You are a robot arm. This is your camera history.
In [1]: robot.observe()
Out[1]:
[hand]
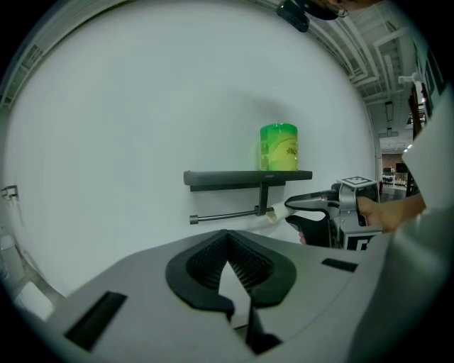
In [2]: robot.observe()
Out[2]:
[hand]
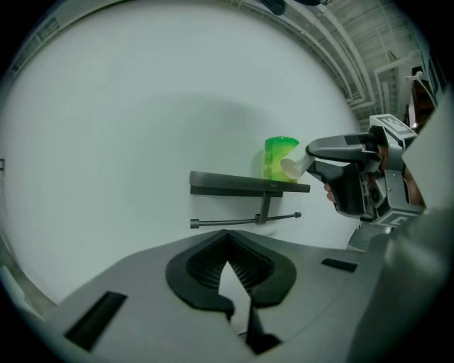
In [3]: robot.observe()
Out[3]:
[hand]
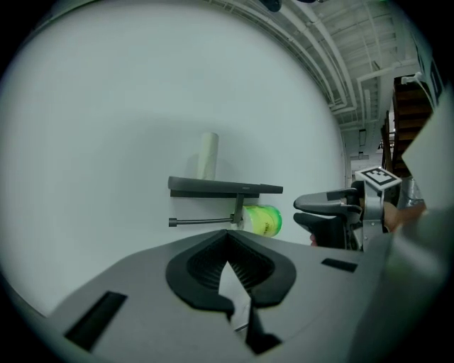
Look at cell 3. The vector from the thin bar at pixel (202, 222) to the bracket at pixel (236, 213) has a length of 7.5 cm.
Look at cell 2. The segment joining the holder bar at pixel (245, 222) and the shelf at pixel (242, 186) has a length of 8.0 cm.
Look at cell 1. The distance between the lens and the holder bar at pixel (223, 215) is 19.2 cm.
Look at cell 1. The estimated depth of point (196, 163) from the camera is 23.7 cm.
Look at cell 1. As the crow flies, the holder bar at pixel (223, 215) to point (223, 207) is 7.3 cm.
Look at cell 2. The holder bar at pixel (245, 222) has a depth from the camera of 19.6 cm.
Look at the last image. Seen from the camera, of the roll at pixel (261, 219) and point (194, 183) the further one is the roll at pixel (261, 219).
